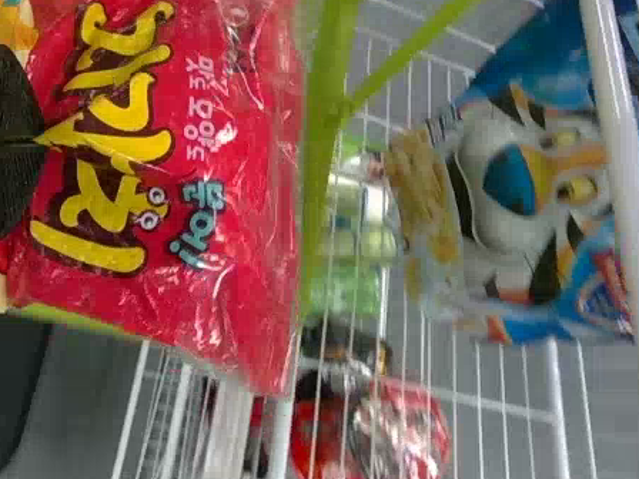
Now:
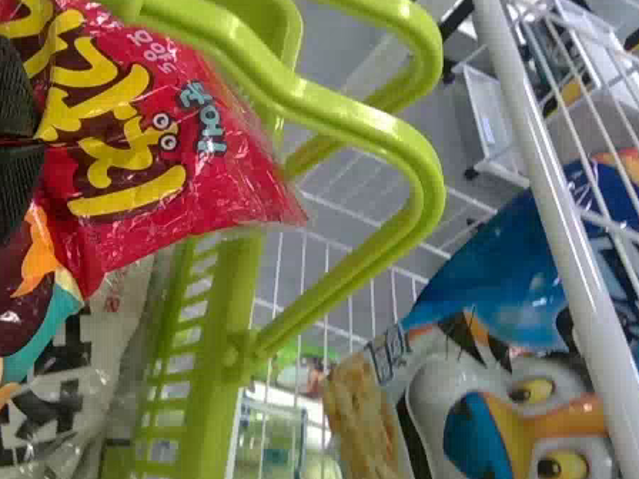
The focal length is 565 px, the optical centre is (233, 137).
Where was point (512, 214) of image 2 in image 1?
[559, 3]
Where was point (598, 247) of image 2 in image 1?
[634, 22]
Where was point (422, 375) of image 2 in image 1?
[470, 136]
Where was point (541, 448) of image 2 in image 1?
[560, 178]
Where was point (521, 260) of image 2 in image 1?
[564, 39]
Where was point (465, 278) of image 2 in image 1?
[513, 60]
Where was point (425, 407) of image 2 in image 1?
[470, 158]
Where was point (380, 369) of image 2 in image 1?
[434, 136]
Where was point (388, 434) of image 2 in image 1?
[438, 180]
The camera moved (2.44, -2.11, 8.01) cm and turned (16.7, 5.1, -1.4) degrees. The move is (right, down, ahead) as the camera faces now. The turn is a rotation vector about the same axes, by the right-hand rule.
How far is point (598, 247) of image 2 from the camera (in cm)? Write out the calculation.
In image 1: (634, 22)
Lens distortion: too large to triangulate
Estimated depth ≈ 31.6 cm
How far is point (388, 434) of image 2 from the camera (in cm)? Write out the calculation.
In image 1: (438, 180)
Lens distortion: small
Corrected for the turn = (438, 180) rotated by (-16.7, -5.1, 1.4) degrees = (391, 355)
Disparity in y = 355 - 434 = -79 px
Pixels from centre = 355 - 137 = 218 px
Depth = (focal length × move down - pixels from centre × move ahead) / disparity = (565 × (-2.11) - 218 × 8.01) / (-79) = (-1192.15 - 1746.18) / (-79) = -2938.33 / (-79) = 37.2 cm
